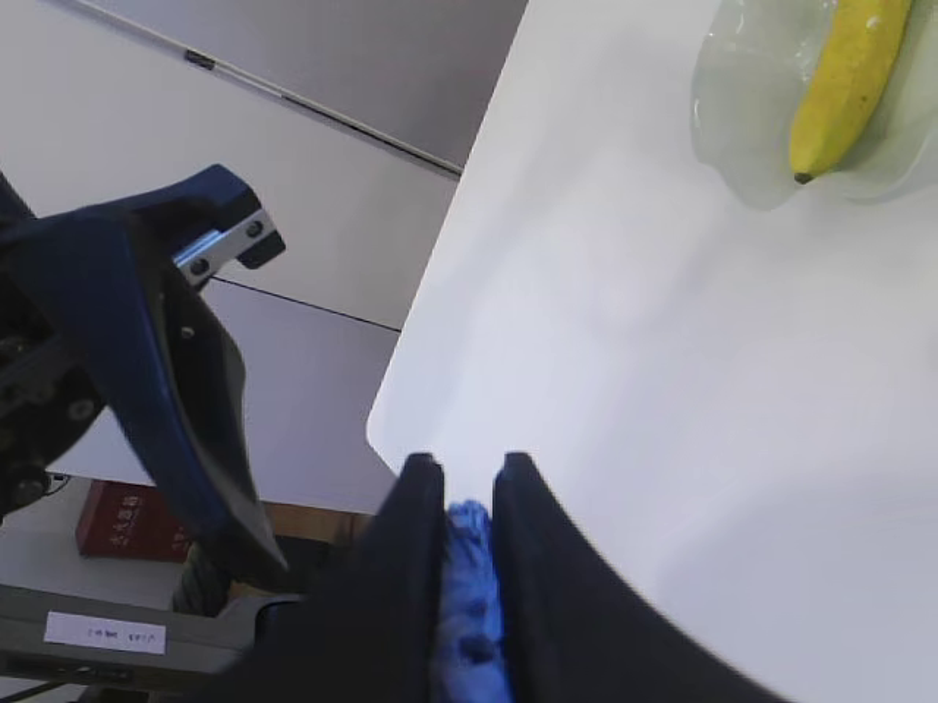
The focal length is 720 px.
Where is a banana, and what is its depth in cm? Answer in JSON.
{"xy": [843, 75], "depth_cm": 43.4}
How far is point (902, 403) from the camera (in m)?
0.385
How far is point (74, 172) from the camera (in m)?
1.205
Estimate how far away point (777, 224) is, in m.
0.483
